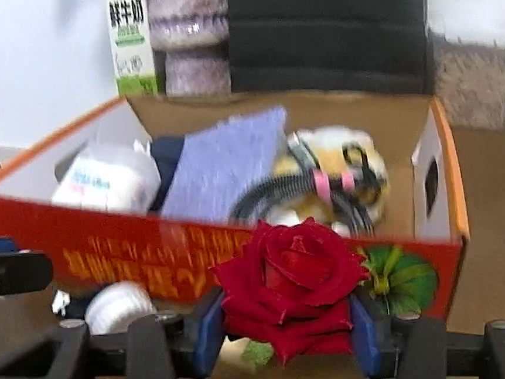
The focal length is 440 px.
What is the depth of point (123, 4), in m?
0.599
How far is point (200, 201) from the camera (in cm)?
31.9
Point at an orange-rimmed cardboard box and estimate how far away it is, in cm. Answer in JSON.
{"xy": [89, 247], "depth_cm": 24.9}
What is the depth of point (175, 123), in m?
0.457
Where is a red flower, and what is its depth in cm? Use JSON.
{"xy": [291, 284], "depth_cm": 12.7}
